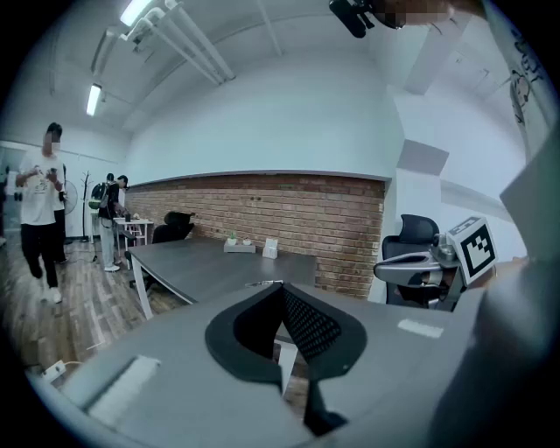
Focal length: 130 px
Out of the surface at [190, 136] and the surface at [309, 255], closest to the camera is the surface at [309, 255].
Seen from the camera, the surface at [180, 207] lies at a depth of 147.4 cm.
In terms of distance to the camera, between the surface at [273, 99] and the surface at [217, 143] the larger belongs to the surface at [217, 143].
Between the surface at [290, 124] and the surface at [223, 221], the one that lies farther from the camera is the surface at [223, 221].
